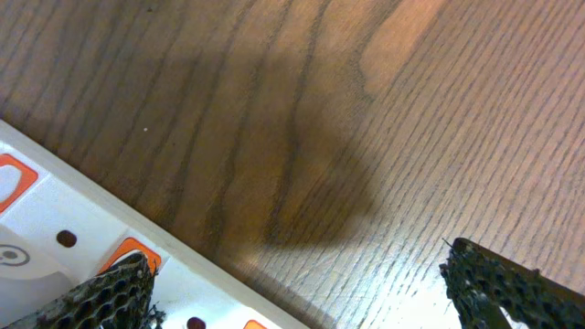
1. Is it more than 200 millimeters from the camera to pixel (41, 77)? Yes or no?
No.
2. Work out how far pixel (335, 47) is from pixel (289, 307). Use mm. Digits only.
115
3. From pixel (41, 77), how far is pixel (51, 293), in mm? Digits only.
94
4. Quick one: depth of pixel (385, 311), in mm? Digits only.
129
5. What is the true 3D distance from pixel (379, 159) to pixel (385, 311), in mm? Digits only.
66
